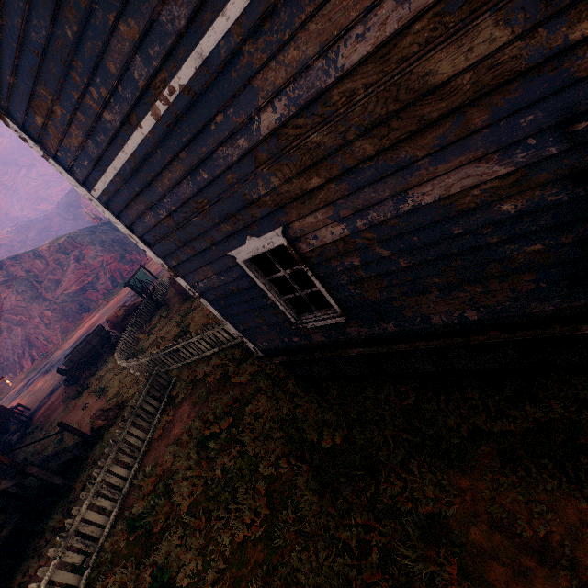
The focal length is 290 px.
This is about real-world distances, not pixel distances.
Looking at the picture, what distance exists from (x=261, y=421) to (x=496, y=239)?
18.2 ft

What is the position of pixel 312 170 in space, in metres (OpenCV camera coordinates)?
(0.19, -1.22, 2.90)

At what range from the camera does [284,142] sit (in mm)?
2803

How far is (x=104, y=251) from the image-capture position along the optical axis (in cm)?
4400

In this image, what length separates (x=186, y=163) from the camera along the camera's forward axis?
10.9 feet

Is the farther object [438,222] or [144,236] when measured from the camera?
[144,236]

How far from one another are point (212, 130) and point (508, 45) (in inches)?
95.8

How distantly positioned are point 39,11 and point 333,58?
2770mm

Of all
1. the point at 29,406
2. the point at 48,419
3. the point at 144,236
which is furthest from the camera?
the point at 29,406

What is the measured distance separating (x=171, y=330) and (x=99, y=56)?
507 inches

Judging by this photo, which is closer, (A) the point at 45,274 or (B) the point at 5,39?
(B) the point at 5,39

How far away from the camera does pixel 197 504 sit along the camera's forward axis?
19.1ft

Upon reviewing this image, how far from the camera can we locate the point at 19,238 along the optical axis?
71500 millimetres

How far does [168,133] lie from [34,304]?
5160 centimetres

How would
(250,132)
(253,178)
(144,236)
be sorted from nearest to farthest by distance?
(250,132) → (253,178) → (144,236)

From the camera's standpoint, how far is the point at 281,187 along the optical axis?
3.16 m

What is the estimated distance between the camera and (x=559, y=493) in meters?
3.17

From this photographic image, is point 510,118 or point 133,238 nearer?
point 510,118

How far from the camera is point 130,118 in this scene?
3.16m

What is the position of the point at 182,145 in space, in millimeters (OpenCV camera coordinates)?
(-1204, -1601, 3172)

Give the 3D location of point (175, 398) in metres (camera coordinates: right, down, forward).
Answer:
(-3.83, 3.38, 9.53)

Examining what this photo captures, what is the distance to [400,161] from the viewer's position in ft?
8.42

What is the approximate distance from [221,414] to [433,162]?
263 inches
